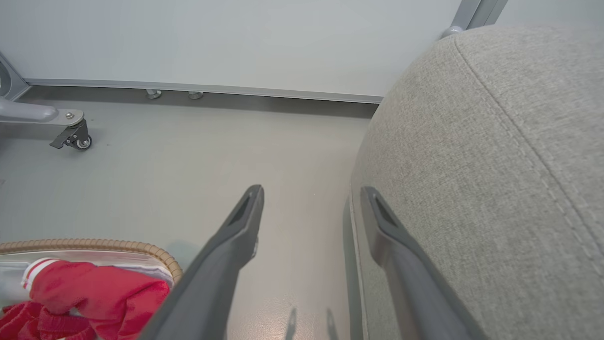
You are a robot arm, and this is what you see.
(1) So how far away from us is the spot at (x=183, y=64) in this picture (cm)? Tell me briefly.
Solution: Estimated at 52.6 centimetres.
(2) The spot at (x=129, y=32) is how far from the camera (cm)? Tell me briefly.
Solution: Looks like 47.5 centimetres.
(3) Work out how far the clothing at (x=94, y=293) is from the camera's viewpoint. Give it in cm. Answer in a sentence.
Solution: It's 23.6 centimetres away.
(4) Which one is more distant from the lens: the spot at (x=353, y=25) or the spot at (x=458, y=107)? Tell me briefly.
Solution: The spot at (x=353, y=25), I'd say.
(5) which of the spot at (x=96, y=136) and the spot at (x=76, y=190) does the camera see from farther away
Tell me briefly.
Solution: The spot at (x=96, y=136), by depth.
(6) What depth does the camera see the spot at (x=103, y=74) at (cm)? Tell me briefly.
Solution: Roughly 55.2 centimetres from the viewpoint.
